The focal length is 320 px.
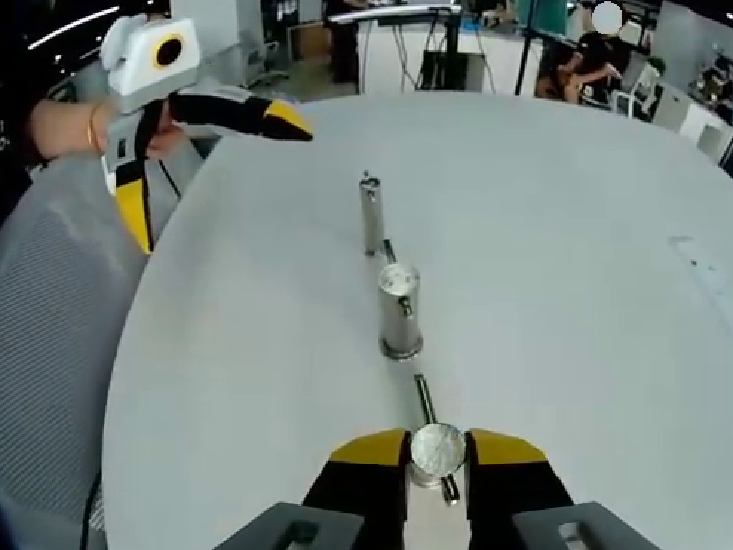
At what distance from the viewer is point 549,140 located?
0.38m

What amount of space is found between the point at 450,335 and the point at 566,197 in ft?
0.71

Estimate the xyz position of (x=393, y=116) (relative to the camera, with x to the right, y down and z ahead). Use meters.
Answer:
(0.033, -0.240, 0.432)

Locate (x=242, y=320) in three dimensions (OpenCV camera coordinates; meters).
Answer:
(-0.092, 0.032, 0.216)

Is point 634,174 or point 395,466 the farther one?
point 634,174

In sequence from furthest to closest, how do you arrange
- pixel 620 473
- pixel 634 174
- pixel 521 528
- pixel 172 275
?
pixel 634 174 → pixel 172 275 → pixel 620 473 → pixel 521 528

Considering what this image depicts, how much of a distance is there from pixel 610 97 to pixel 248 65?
386.8 cm

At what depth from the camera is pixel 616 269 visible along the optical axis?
0.693 ft

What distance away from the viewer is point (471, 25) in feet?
5.06

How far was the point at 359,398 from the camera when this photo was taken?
6.78 inches

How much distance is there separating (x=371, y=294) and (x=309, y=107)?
43.1 centimetres

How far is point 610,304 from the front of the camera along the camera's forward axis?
0.19 metres

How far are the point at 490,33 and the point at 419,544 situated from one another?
228.8 cm

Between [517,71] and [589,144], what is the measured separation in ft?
5.57

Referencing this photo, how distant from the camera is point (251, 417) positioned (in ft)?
0.56

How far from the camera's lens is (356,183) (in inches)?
12.39

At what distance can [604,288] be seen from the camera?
0.658 feet

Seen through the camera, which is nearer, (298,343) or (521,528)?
(521,528)

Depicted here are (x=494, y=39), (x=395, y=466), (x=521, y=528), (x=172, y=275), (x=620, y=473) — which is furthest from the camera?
(x=494, y=39)

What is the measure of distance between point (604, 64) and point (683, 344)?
233.3 centimetres

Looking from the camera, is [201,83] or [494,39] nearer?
[201,83]

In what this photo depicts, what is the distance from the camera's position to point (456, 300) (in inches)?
8.23

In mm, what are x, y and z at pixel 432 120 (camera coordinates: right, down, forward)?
(88, -227, 414)
